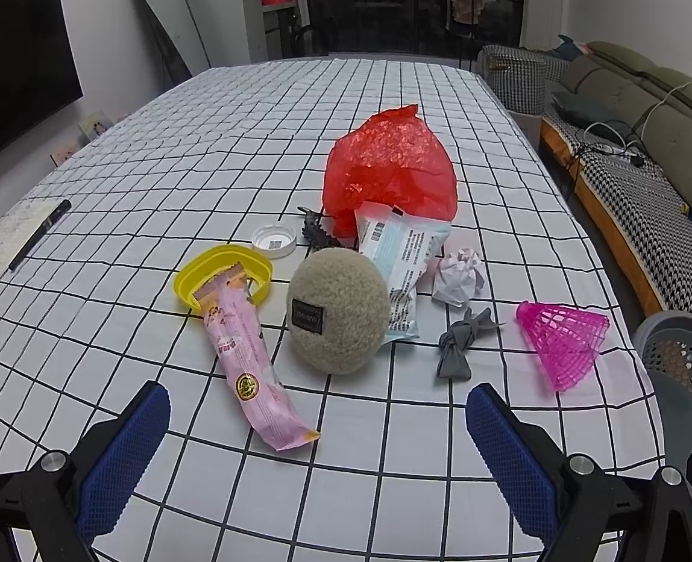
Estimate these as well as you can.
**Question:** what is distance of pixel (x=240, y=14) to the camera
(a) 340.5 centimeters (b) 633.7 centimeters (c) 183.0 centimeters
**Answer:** (c) 183.0 centimeters

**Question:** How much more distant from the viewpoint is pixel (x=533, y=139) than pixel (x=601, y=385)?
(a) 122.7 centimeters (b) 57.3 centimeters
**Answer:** (a) 122.7 centimeters

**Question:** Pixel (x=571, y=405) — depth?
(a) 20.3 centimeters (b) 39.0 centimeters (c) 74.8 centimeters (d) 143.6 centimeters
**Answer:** (a) 20.3 centimeters

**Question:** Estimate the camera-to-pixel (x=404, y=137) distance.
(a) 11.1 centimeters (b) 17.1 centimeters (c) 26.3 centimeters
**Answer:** (c) 26.3 centimeters

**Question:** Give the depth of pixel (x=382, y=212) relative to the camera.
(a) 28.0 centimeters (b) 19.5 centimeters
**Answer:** (a) 28.0 centimeters

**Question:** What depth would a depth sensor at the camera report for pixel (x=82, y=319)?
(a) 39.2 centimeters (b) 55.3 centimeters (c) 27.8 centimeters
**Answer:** (c) 27.8 centimeters

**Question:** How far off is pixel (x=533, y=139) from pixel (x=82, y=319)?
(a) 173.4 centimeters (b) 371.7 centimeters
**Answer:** (a) 173.4 centimeters

